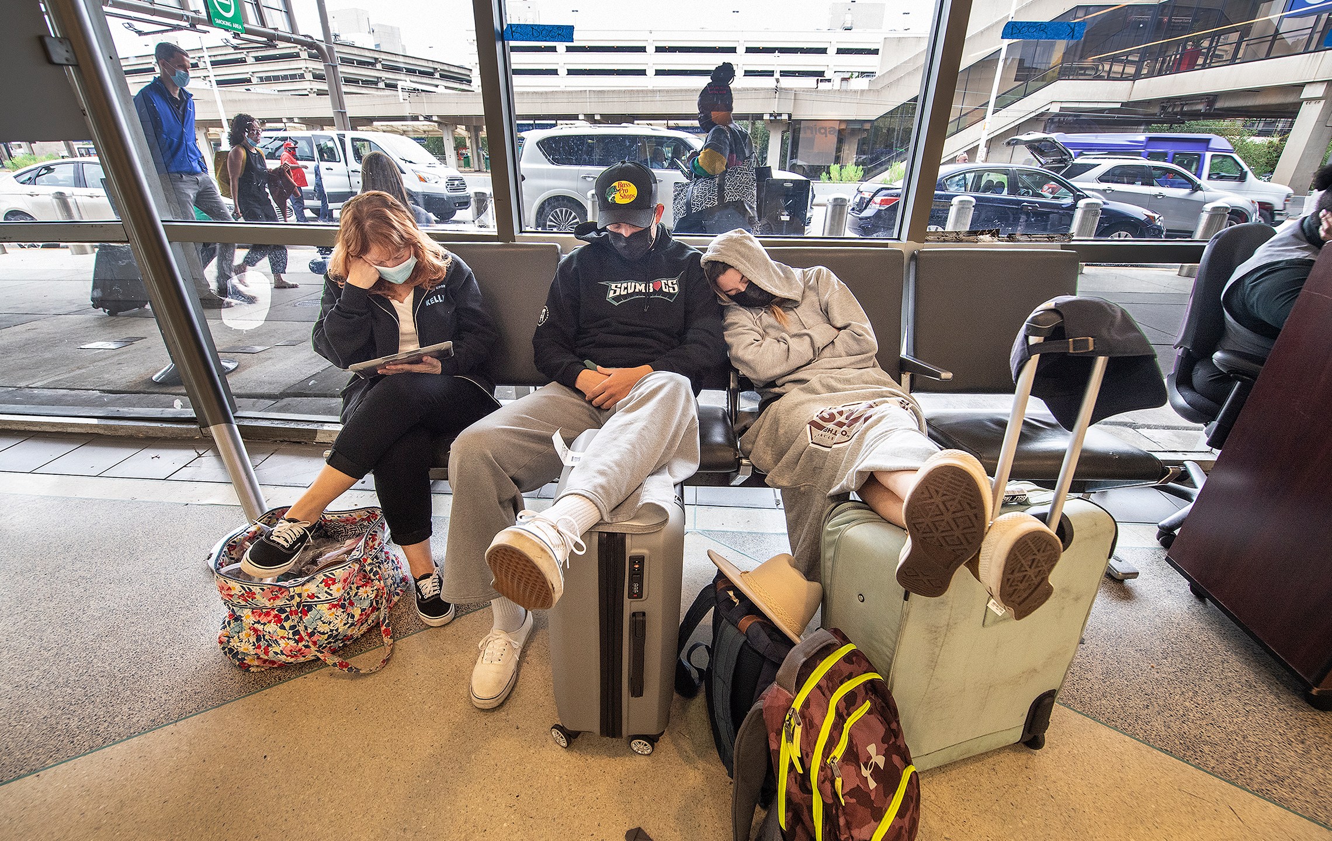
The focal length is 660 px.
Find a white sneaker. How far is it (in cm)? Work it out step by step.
Position in the image: (943, 521)
Opposite edges: (919, 595), (964, 452)
Size in the image = sqrt((964 - 919)^2 + (595 - 452)^2) = 150 px
Actual size ≈ 25.1 cm
Distance = focal length * actual size / size in the image = 660 * 25.1 / 150 = 110.4 cm
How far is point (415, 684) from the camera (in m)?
1.615
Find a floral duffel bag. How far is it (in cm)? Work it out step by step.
Position in the image: (309, 594)
Opposite edges: (217, 635), (400, 562)
Size in the image = sqrt((400 - 217)^2 + (635 - 562)^2) = 197 px
Actual size ≈ 48.4 cm
Distance = focal length * actual size / size in the image = 660 * 48.4 / 197 = 162.2 cm
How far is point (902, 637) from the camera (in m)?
1.239
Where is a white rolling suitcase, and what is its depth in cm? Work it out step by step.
Position in the image: (962, 629)
Opposite edges: (902, 729), (1102, 358)
Size in the image = sqrt((1102 - 902)^2 + (729 - 358)^2) = 421 px
Actual size ≈ 83.6 cm
Distance = focal length * actual size / size in the image = 660 * 83.6 / 421 = 131.1 cm
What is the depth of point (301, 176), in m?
2.519
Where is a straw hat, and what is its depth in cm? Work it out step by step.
Position in the image: (777, 591)
Opposite edges: (707, 550), (812, 615)
Size in the image = sqrt((812 - 707)^2 + (615 - 550)^2) = 123 px
Actual size ≈ 26.0 cm
Distance = focal length * actual size / size in the image = 660 * 26.0 / 123 = 139.5 cm
